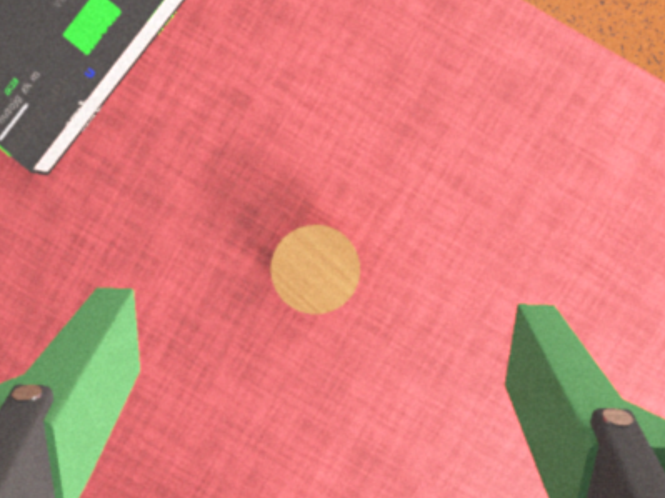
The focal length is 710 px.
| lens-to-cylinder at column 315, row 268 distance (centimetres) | 42 |
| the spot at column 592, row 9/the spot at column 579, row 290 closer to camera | spot at column 579, row 290 |
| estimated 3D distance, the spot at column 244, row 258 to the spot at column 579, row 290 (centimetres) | 22 |
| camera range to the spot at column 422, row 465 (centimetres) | 47 |
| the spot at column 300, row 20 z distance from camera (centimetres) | 46 |
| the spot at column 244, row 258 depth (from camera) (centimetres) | 46 |
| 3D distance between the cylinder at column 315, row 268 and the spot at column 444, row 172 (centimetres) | 11 |
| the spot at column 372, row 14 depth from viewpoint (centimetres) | 46 |
